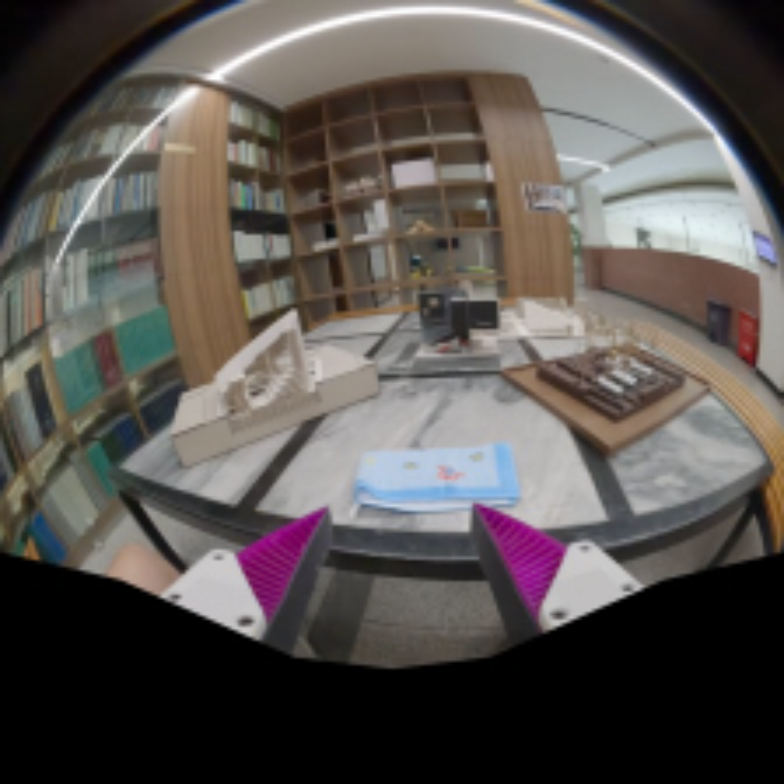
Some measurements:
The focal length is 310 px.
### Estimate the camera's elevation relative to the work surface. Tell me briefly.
It's 327 mm up.

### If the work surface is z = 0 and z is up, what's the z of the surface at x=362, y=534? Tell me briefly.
Its height is 0 mm.

